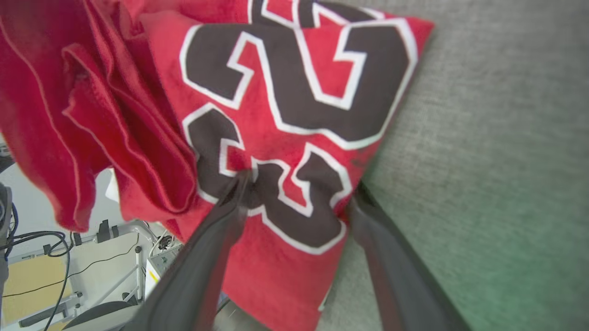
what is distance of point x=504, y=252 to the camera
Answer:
Estimated at 2.4 in.
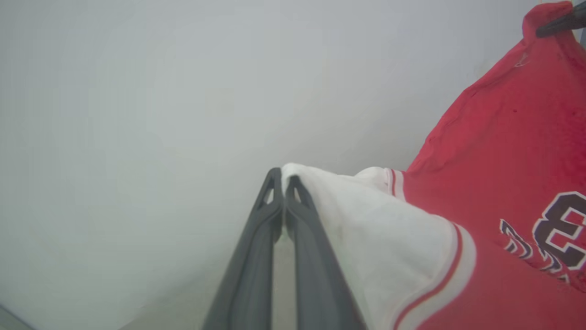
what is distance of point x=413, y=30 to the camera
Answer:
Estimated at 19.8 in.
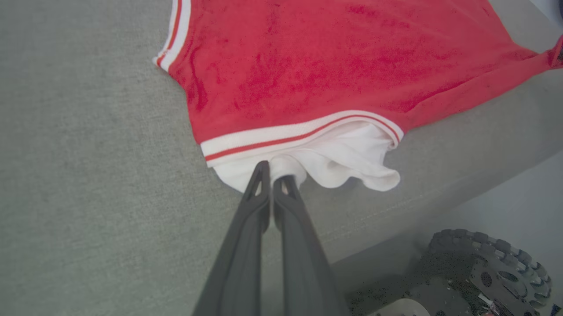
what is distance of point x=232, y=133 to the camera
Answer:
Estimated at 6.3 in.
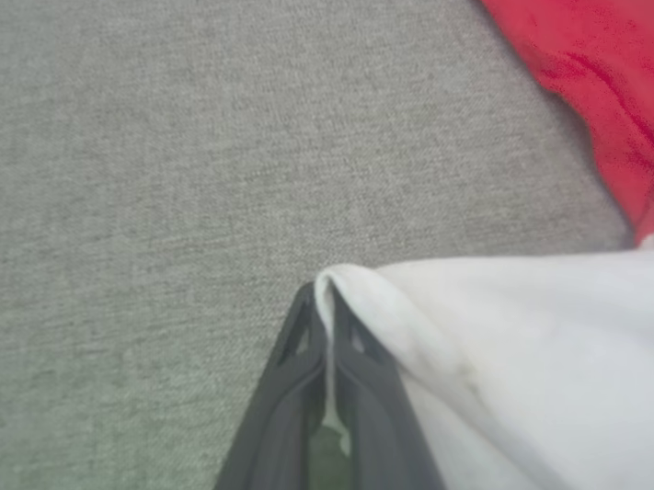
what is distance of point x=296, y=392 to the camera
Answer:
Estimated at 2.8 in.
